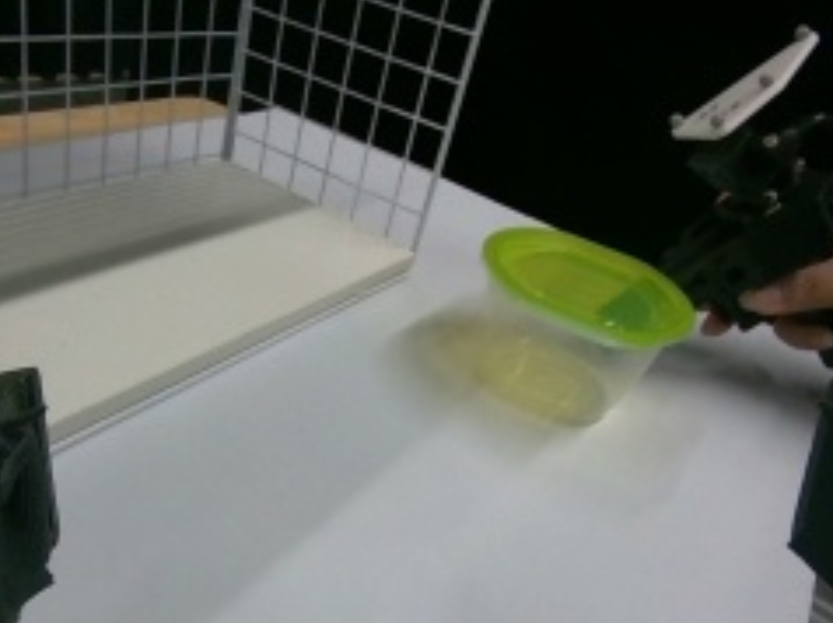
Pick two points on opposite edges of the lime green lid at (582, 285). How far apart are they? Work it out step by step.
True size ≈ 10.6 cm
Opposite edges: (483, 245), (691, 329)
Apparent size = √((691 - 483)² + (329 - 245)²) = 224 px
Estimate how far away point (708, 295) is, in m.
0.394
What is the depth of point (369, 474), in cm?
30.3
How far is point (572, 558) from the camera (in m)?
0.291
